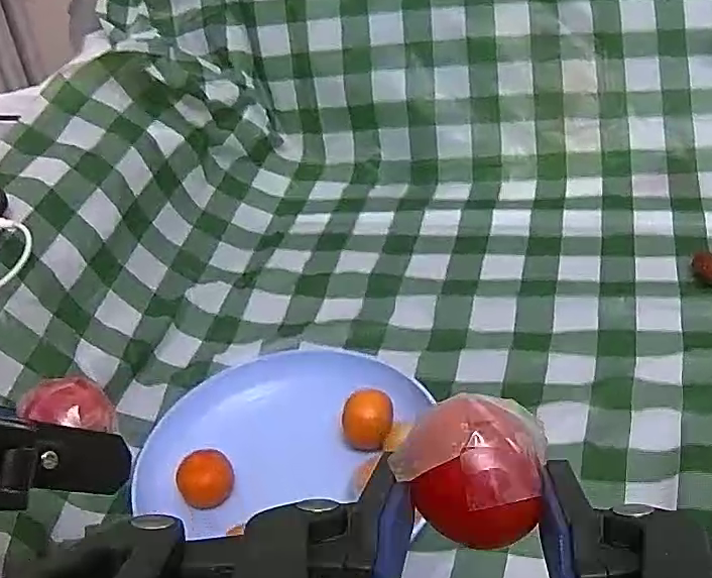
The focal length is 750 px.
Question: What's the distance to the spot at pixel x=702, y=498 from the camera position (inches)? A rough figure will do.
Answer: 15

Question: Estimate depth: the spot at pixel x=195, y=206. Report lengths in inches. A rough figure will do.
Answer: 27

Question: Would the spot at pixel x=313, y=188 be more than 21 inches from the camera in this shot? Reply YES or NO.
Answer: YES.

